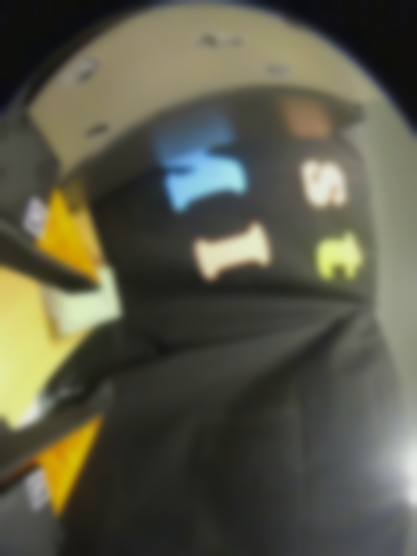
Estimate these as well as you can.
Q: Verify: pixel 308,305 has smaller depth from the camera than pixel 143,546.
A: no
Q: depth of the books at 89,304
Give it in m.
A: 0.560
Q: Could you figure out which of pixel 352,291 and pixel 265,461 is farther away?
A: pixel 352,291
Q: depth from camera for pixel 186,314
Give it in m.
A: 0.940
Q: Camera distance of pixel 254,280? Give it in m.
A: 0.952
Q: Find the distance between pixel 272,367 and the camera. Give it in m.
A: 0.775
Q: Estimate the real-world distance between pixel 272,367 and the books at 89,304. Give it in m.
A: 0.721
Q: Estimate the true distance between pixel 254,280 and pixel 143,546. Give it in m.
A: 1.079
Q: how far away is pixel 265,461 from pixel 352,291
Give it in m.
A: 0.910
